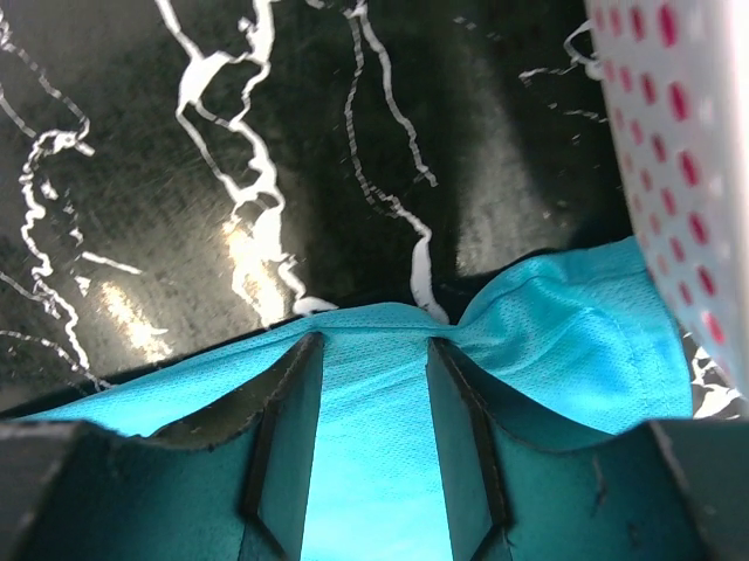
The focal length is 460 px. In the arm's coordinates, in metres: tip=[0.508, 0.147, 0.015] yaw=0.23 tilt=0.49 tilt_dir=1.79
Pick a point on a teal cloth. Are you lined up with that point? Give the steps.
Teal cloth: pixel (574, 326)
Spot straight below the gripper: (373, 342)
Gap right in the image ≈ 0.065 m
Gap up in the image ≈ 0.004 m
Image right, in the arm's axes = (cos(yaw), sin(yaw)) = (cos(0.23), sin(0.23)) = (0.974, 0.228)
Image up, in the arm's axes = (-sin(yaw), cos(yaw)) = (-0.228, 0.974)
Move = gap right × image right + gap up × image up = 0.065 × (0.974, 0.228) + 0.004 × (-0.228, 0.974) = (0.062, 0.019) m
Goal = tip + move = (0.508, 0.147) + (0.062, 0.019) = (0.570, 0.166) m
Distance to move = √(0.062² + 0.019²) = 0.065 m
Lined up (within 0.02 m)? 0.065 ≥ 0.02, so no
